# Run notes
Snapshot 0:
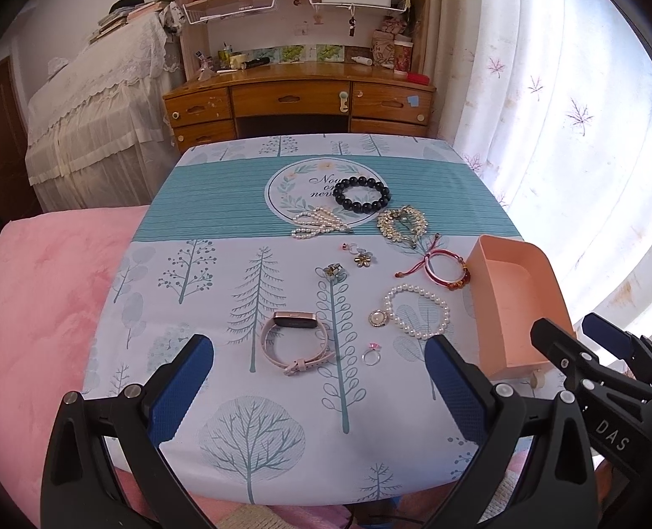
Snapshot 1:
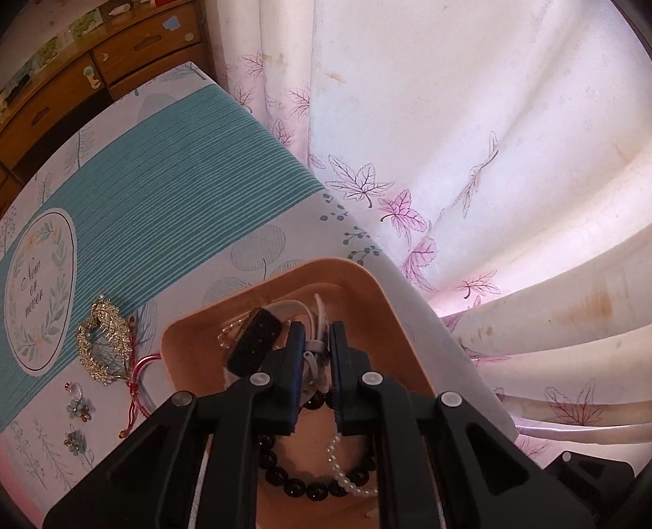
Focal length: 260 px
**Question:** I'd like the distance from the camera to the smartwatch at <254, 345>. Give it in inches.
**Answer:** 5.6 inches.

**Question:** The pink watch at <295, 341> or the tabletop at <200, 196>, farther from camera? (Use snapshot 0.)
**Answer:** The tabletop.

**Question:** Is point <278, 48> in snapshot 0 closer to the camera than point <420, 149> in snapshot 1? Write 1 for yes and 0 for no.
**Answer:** 0

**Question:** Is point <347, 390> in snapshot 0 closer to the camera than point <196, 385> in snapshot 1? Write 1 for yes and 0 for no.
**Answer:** 0

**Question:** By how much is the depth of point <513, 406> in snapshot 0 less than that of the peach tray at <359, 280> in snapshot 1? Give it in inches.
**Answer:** 3.9 inches.

